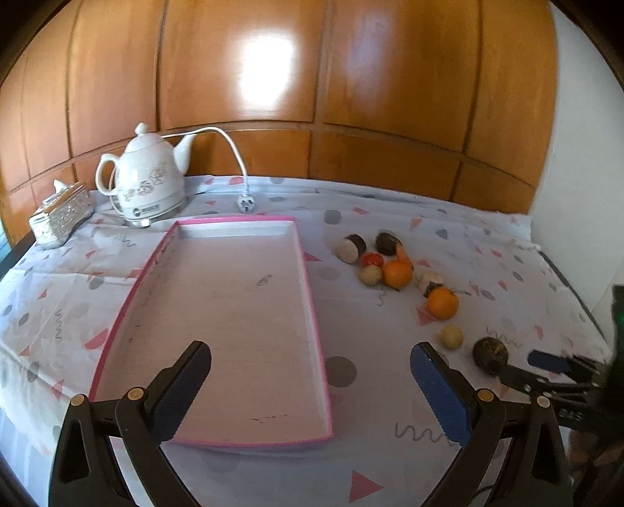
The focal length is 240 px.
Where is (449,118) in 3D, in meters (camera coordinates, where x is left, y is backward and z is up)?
(-0.339, -0.424, 0.373)

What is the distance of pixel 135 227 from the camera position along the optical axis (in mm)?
371

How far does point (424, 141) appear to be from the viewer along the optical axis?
0.47 m

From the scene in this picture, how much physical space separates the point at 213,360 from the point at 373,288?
0.667 feet

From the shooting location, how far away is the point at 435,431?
0.15m

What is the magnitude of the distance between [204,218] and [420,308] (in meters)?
0.33

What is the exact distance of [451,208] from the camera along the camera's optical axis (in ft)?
1.77

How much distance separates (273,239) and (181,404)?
291mm

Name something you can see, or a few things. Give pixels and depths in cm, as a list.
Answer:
- dark round fruit (490,354): 18.9 cm

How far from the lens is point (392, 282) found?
0.938 feet

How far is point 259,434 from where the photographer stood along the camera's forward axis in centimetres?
14.1

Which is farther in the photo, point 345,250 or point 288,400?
point 345,250

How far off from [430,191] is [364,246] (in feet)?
1.22

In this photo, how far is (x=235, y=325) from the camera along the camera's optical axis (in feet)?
0.73

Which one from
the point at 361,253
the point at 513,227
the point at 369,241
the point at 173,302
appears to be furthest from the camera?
the point at 513,227

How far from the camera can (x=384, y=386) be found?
0.605 ft

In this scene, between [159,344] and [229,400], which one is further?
[159,344]

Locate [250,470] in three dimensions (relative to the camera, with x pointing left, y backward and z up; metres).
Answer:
(0.041, -0.120, -0.139)
